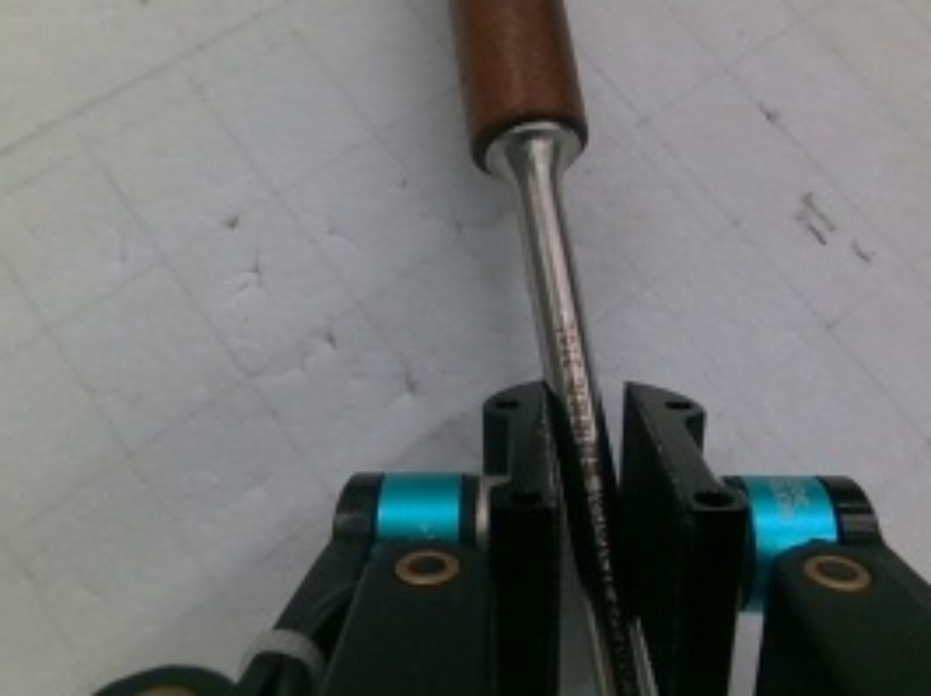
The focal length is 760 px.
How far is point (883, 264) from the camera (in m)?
0.128
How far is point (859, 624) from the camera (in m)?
0.062
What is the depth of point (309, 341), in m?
0.116
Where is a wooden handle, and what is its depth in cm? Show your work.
Pixel: (516, 61)
Edge pixels: (463, 81), (573, 62)
Apparent size = sqrt((573 - 463)**2 + (81 - 62)**2) = 112 px
True size ~ 1.4 cm
Distance from the camera = focal length * true size / apparent size = 760 * 1.4 / 112 = 9.5 cm
